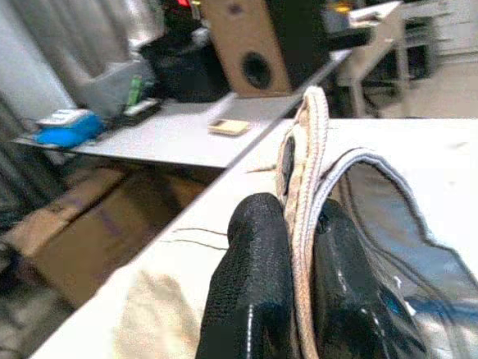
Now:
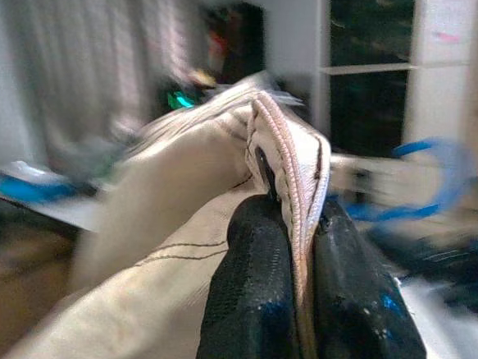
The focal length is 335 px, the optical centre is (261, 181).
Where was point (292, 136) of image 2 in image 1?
moved
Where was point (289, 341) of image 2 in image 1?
on the gripper
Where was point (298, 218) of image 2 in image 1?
moved
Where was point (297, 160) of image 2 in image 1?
moved
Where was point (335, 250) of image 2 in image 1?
on the gripper
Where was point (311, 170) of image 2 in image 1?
moved
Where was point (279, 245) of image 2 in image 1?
on the gripper
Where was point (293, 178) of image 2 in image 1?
moved
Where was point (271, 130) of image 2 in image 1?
moved
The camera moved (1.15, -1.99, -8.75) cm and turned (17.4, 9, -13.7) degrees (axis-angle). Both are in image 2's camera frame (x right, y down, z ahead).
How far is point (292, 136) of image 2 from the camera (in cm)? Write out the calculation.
Match in image 1: it moved, so can't triangulate
Depth by eye ≈ 7.6 cm
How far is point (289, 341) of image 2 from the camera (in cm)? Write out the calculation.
Match in image 1: it moves with the camera, so can't triangulate
Depth by eye ≈ 5.8 cm
